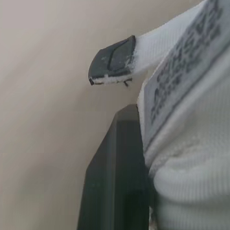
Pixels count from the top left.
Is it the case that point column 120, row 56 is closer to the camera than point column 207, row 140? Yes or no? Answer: No.
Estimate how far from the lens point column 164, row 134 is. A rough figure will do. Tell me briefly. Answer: Maybe 6cm.
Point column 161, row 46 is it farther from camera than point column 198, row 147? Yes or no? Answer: Yes.
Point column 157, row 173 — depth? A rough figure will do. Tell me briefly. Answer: Looks like 6cm.
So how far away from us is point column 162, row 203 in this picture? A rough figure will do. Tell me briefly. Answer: 6cm, roughly.
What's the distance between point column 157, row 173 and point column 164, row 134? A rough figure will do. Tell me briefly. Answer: About 1cm, straight-line.
